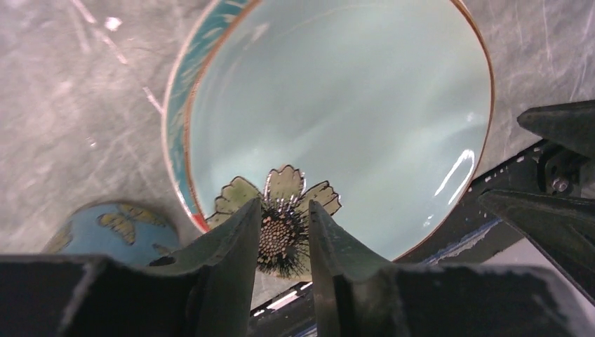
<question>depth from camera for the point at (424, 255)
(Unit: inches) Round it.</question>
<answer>13</answer>
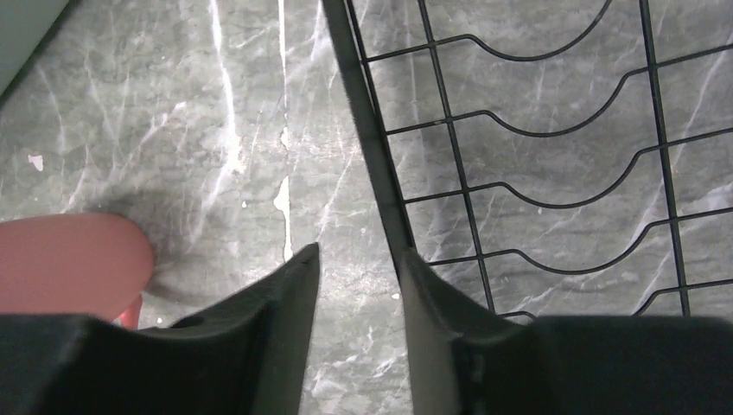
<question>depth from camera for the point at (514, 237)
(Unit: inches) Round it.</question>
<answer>8</answer>
